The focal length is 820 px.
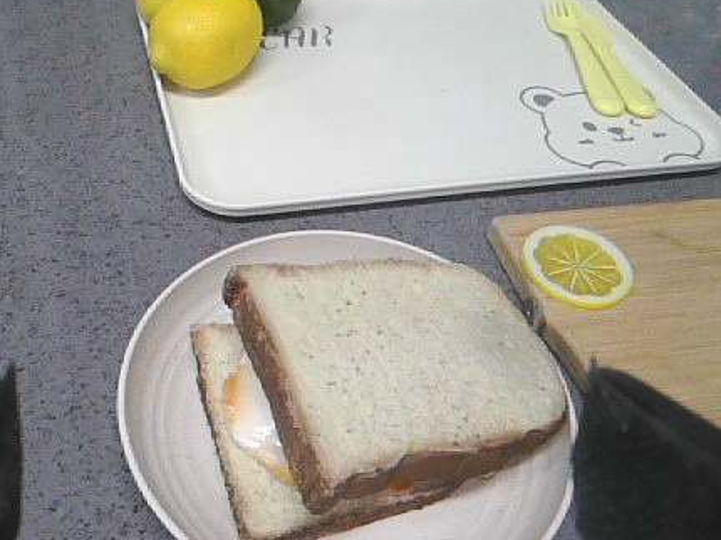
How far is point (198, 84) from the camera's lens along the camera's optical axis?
52.5 cm

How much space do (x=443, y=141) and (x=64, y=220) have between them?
0.247 meters

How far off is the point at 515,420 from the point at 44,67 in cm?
38.5

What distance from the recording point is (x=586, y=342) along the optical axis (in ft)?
1.383

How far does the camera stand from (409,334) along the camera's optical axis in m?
0.371

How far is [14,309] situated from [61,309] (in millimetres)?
22

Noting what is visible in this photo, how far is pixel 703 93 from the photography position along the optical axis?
0.639 m

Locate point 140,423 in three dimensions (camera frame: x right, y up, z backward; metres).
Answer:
(-0.093, -0.064, -0.342)

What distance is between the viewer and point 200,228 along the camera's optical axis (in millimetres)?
452

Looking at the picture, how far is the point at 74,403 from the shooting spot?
364 millimetres

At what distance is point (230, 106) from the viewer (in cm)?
53.5

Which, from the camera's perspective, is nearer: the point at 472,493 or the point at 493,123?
the point at 472,493

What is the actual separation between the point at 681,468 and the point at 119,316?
0.350 metres

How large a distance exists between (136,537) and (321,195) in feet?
0.710

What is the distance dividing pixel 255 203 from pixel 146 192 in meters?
0.066

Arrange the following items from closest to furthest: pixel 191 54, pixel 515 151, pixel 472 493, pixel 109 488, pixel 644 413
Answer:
pixel 644 413, pixel 109 488, pixel 472 493, pixel 191 54, pixel 515 151

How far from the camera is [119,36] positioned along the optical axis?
57.6 centimetres

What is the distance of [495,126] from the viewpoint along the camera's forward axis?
56.4 centimetres

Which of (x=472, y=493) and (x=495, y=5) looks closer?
(x=472, y=493)

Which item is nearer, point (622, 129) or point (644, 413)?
point (644, 413)

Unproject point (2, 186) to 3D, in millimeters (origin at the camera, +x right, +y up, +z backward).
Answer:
(-202, 47, -450)

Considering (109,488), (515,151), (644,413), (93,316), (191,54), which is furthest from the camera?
(515,151)

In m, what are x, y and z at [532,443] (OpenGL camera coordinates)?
(0.073, -0.074, -0.363)
